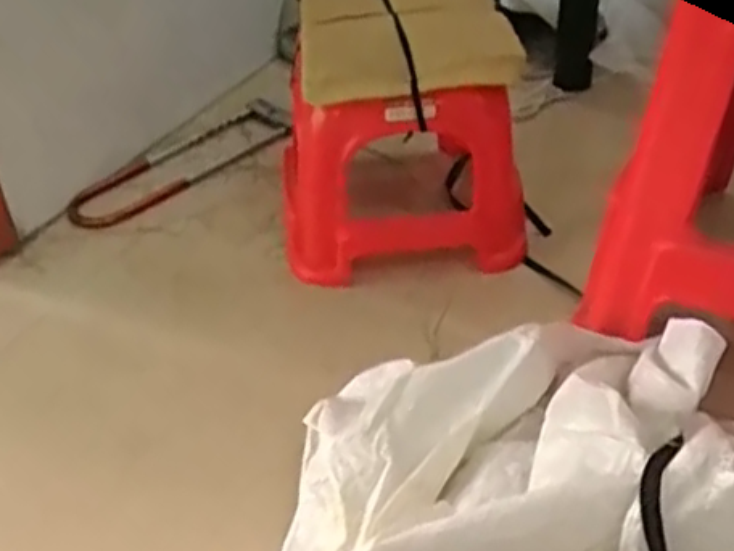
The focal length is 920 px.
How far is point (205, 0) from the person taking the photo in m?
1.660

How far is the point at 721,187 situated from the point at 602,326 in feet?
1.153

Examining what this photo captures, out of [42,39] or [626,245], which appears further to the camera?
[42,39]

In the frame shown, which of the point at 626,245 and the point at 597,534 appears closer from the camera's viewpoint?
the point at 597,534

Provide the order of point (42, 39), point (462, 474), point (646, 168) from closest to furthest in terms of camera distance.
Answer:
point (462, 474) → point (646, 168) → point (42, 39)

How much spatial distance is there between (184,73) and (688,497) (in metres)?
1.211

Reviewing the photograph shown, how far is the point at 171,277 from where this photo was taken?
1.146 m

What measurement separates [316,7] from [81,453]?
584mm

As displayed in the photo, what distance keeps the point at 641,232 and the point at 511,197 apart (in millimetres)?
219

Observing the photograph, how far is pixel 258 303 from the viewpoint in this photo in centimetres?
111.5

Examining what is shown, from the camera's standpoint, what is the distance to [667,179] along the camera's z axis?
909 mm

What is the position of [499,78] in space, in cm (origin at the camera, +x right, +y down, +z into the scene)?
(15.3, -22.8, 106.9)

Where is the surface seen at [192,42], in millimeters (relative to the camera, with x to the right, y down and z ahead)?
(-310, -412, 1623)

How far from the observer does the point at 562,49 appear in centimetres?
151.1

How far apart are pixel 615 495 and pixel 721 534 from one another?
74 mm

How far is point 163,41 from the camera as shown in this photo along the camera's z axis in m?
1.550

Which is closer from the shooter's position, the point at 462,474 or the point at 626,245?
the point at 462,474

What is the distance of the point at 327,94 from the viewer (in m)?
1.039

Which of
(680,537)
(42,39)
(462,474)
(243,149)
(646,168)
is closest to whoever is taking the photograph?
(680,537)

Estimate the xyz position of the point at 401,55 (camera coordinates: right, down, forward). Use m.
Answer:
(0.039, -0.248, 1.040)

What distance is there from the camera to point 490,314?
111.5cm

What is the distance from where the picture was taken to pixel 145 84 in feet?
5.011

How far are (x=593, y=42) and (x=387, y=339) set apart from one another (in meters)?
0.688
